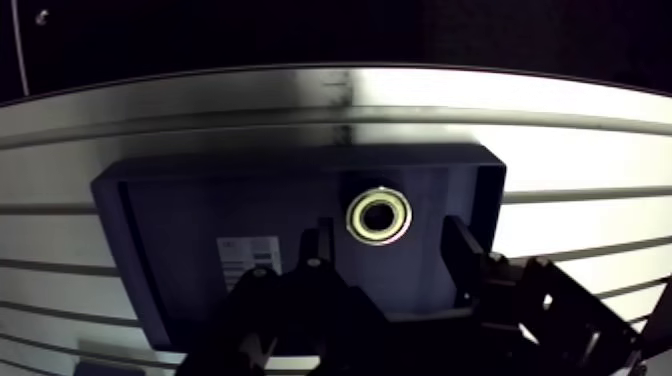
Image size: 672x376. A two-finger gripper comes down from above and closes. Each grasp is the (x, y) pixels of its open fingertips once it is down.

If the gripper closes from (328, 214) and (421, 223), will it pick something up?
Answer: Yes

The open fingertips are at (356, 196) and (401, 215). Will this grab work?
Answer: No

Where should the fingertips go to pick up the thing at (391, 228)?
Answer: [[326, 224], [425, 194]]

